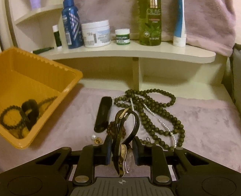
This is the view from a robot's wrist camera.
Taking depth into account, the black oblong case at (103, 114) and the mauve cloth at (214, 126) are 20cm apart.
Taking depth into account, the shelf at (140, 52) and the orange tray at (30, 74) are 30cm apart.
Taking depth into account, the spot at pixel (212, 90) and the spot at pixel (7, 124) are 49cm apart.
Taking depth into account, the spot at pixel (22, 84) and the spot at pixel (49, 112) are 19cm apart.
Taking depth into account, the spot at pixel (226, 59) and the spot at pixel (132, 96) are 27cm apart.
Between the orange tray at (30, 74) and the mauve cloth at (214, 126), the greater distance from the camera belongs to the orange tray.
